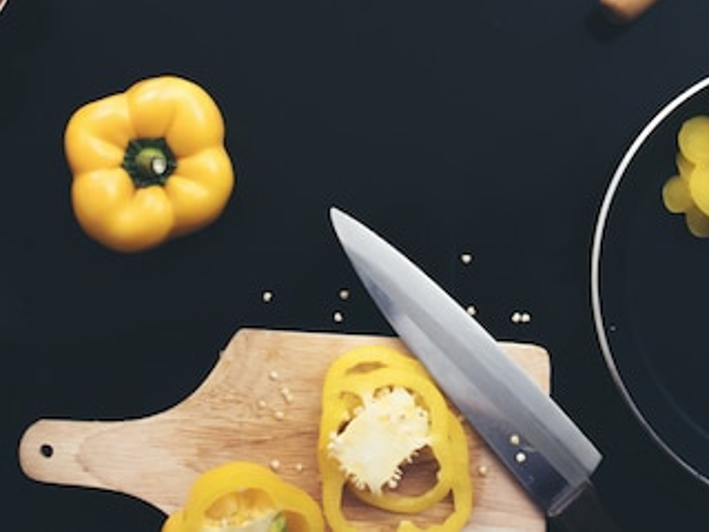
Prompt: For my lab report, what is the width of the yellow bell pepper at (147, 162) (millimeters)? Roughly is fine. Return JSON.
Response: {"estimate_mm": 83}

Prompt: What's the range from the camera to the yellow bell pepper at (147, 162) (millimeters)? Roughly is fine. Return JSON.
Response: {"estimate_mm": 887}

